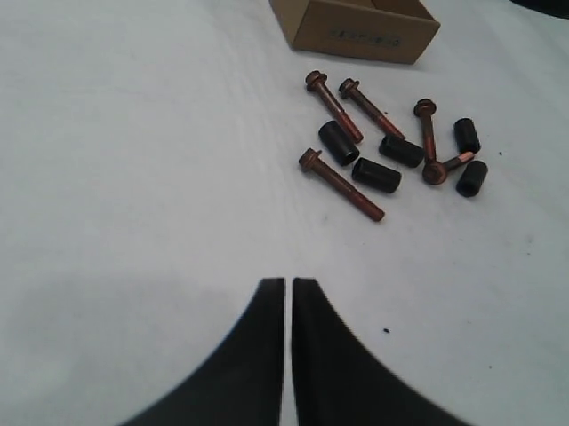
Give me the difference in range between pixel (19,234) and pixel (318,405), the first being farther. (Unit: metres) Leave out the unit.

0.185

Tell me the distance from the viewpoint to the bolts at (342,185). (Unit: metres) Leave out the unit.

0.337

is pixel (436,74) behind pixel (269,376) depth-wise
True or false?

true

What's the depth of pixel (200,356) in this frame? (Unit: metres) Leave out the unit.

0.237

In terms of distance from the camera, does pixel (10,310) exceed pixel (494,321)? True or false?

false

If you stretched a string from pixel (436,74) straight to pixel (318,405), how long would it be? (Unit: metres) Leave out the unit.

0.502

